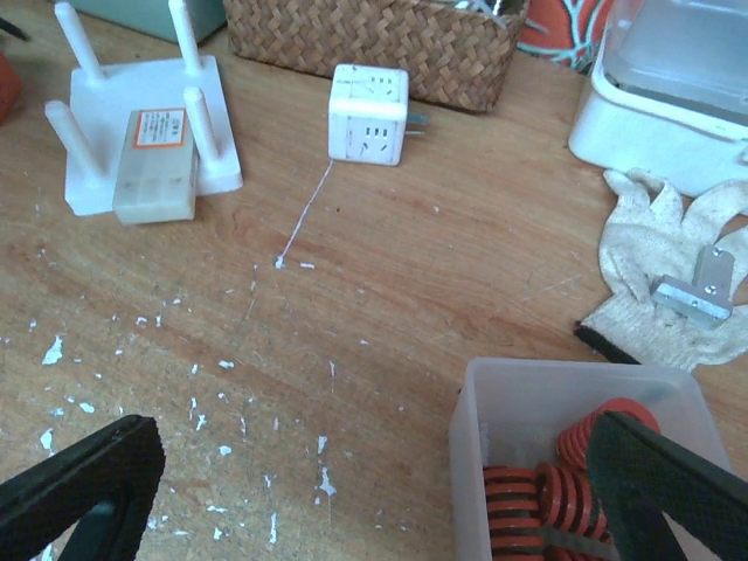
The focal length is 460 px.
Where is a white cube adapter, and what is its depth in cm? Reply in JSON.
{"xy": [368, 111], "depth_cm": 32.6}
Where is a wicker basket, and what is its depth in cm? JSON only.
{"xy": [374, 35], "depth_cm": 37.4}
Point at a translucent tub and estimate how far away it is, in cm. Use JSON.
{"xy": [573, 403], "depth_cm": 23.2}
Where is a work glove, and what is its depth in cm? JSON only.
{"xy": [666, 257], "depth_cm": 33.5}
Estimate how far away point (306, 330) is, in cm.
28.5
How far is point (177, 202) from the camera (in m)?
0.29
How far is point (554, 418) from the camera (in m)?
0.25
